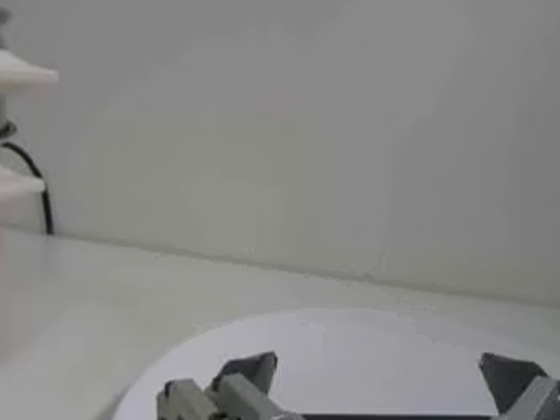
Query: What's the distance between the surface at (407, 178) and the surface at (84, 269) (centimeters)? Roughly is fine. Say it as you would aloud.
Result: Thirty-three centimetres
Query: I need to know if the surface at (20, 33) is closer than 100 centimetres to the camera. Write 1 for yes and 0 for no.
Result: 1
Query: What is the distance between the surface at (292, 73) and the surface at (241, 188), measured point to point (centimeters)? Roughly is fine. Say it as you would aloud.
Result: Thirteen centimetres
Query: How far is the surface at (211, 172) from me, looking through this camera (centimeters)? Roughly is fine. Say it as you would aloud.
Result: Fifty-nine centimetres
Query: Let me check the distance from the surface at (211, 172) to the surface at (20, 33). I need it in centimeters. Roughly is fine. Say it as you would aloud.
Result: Twenty-four centimetres
Query: please estimate depth for the surface at (193, 168)
I need it in centimeters. Roughly is fine. Say it as you would aloud.
Result: Fifty-nine centimetres
